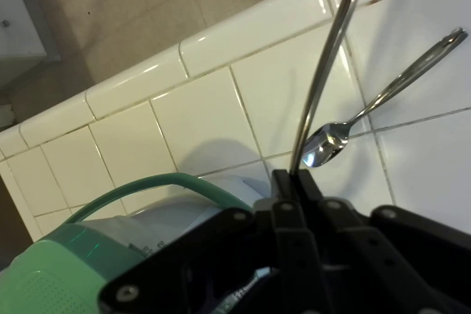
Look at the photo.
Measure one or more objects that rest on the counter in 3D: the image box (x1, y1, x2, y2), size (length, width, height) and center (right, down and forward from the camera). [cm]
silver spoon: [302, 28, 468, 167], [15.8, 2.8, 2.1], [12.1, -4.6, 28.9] cm

